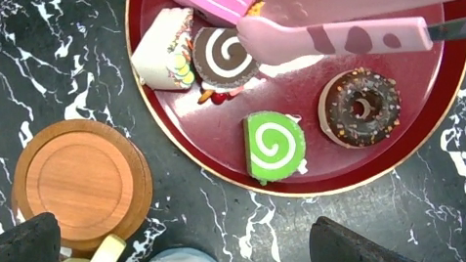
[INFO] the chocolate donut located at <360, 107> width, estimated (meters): 0.07
